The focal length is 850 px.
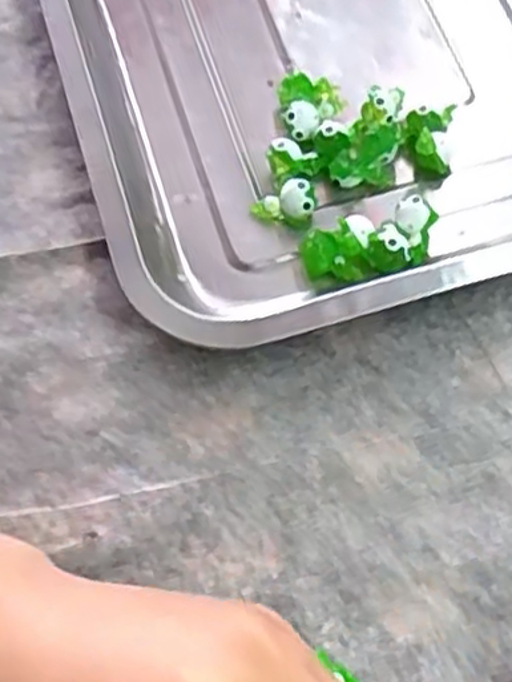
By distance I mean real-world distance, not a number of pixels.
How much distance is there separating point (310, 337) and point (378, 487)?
65 millimetres

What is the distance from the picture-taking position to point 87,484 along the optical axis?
0.306 m

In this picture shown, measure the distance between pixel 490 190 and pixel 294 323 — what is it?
0.366 feet

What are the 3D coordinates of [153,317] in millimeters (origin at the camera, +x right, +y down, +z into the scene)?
(-37, -8, 318)

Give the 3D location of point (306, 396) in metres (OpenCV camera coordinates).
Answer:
(0.019, 0.022, 0.320)

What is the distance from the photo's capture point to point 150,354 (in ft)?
1.079

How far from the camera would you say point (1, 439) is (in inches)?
12.44

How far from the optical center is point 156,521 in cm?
29.6

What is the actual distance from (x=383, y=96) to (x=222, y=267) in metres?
0.100

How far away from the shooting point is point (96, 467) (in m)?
0.309

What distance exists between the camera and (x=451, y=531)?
0.288m

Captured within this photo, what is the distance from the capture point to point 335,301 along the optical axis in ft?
1.020

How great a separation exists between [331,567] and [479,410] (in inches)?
3.21

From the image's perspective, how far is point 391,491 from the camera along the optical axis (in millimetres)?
297

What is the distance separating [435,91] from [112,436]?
20.0cm

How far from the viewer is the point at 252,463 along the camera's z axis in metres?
0.306

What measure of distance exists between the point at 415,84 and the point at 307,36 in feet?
0.195

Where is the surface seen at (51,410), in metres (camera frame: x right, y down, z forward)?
(-0.075, 0.027, 0.321)
